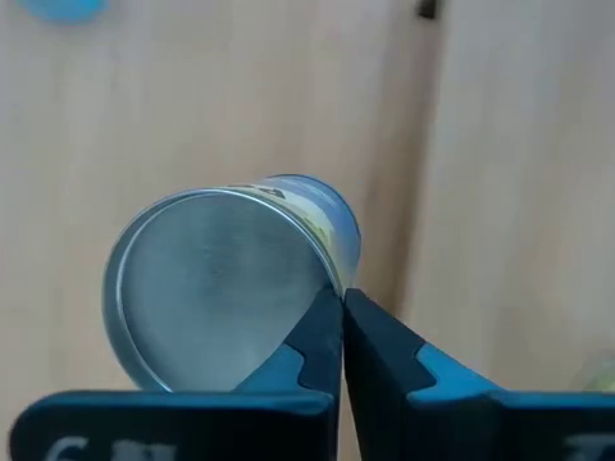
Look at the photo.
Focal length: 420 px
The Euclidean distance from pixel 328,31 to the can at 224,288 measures 19.7 cm.
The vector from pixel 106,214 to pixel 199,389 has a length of 17.0 cm.
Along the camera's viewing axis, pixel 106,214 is 25.2 cm out.
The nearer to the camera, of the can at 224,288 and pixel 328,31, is the can at 224,288.
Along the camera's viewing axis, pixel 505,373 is 24.3 cm out.
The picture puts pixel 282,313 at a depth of 11.8 cm.
